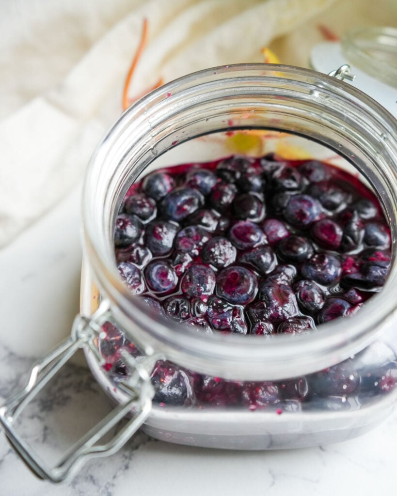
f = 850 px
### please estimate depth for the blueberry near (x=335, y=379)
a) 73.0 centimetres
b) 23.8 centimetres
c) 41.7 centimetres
b) 23.8 centimetres

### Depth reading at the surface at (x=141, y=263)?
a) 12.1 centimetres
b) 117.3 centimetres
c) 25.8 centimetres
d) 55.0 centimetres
c) 25.8 centimetres

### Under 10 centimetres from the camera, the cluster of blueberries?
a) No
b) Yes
a) No

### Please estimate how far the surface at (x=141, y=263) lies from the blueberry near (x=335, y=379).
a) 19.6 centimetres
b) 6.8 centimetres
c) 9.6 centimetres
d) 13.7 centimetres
b) 6.8 centimetres

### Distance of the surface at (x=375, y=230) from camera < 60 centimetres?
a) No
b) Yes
b) Yes

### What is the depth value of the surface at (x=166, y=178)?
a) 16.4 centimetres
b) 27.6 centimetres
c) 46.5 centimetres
b) 27.6 centimetres

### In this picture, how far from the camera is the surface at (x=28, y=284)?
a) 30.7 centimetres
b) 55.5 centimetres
a) 30.7 centimetres

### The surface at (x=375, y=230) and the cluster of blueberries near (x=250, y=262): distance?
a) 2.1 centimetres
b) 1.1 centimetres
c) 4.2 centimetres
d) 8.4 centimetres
c) 4.2 centimetres

